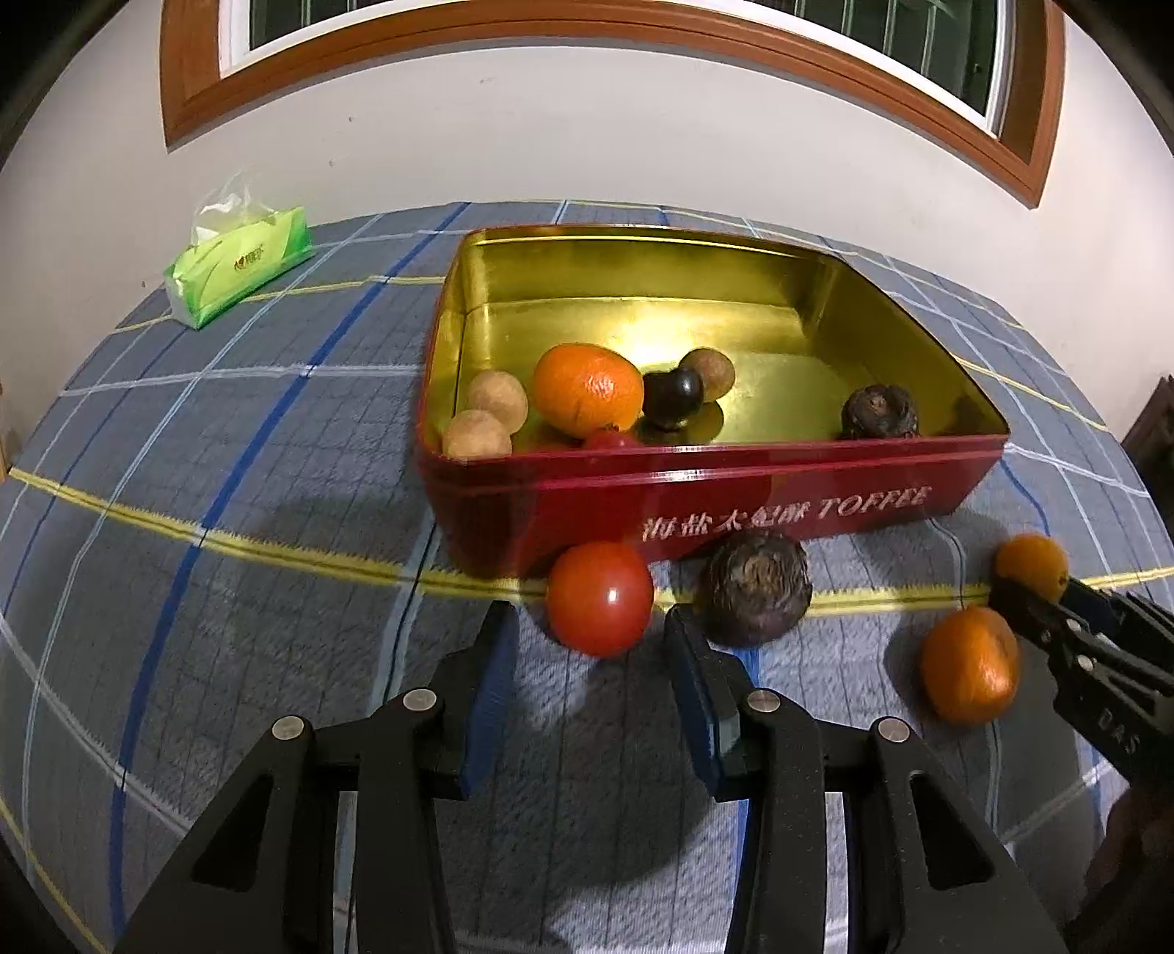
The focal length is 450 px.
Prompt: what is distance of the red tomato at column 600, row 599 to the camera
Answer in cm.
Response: Around 10.9 cm.

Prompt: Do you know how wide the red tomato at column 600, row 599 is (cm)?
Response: Around 2.8 cm.

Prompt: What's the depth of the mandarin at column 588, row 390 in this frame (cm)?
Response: Around 15.4 cm.

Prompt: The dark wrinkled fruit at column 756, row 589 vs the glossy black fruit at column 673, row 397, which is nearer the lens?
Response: The dark wrinkled fruit.

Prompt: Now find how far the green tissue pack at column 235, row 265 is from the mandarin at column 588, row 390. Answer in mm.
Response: Around 343 mm.

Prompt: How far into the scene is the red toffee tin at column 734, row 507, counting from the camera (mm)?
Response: Around 126 mm.

